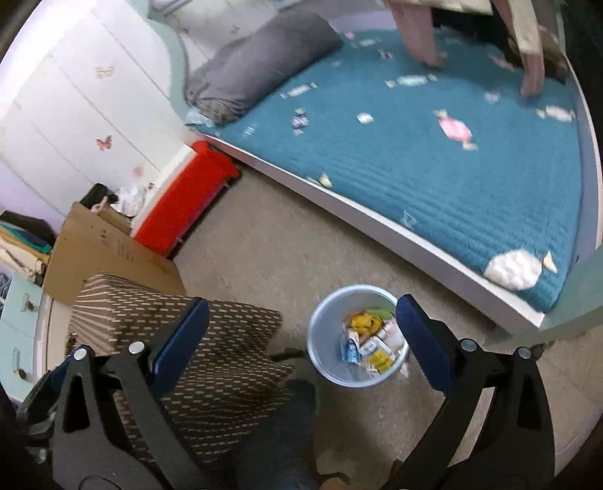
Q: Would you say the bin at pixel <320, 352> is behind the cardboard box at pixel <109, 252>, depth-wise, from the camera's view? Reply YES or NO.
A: NO.
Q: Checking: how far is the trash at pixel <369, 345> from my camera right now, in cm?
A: It's about 61.5 cm away.
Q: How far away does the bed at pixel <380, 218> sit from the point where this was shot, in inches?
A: Its depth is about 17.8 in.
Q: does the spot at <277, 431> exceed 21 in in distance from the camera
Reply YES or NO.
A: NO.
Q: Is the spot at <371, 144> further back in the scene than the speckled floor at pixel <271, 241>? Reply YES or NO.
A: NO.
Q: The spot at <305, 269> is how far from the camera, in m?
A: Looks like 0.969 m.
